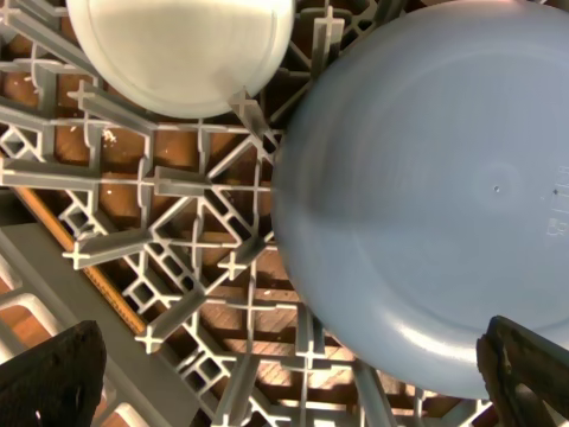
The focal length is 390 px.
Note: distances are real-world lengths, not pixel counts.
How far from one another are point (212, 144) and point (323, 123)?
0.360ft

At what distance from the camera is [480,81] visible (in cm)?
15.6

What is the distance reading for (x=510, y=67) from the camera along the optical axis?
15.5 cm

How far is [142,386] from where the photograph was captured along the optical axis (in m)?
0.226

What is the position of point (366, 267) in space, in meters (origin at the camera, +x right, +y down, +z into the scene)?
(0.034, 0.022, 0.161)

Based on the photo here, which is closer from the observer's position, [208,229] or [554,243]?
[554,243]

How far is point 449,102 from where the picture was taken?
0.157 m

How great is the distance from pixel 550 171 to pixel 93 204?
258mm

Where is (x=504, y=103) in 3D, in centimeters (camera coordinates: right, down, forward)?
(9.0, -4.5, 15.5)

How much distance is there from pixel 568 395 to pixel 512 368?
1.6 cm

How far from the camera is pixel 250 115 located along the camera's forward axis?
18.7 cm

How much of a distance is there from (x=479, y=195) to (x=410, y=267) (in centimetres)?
4.0

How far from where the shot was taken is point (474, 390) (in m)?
0.170

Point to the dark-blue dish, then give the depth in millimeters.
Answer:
(479,203), 155 millimeters

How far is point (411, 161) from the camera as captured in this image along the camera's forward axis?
0.518 feet

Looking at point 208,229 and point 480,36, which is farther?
point 208,229

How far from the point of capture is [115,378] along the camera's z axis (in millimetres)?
214

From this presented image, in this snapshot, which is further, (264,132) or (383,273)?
(264,132)
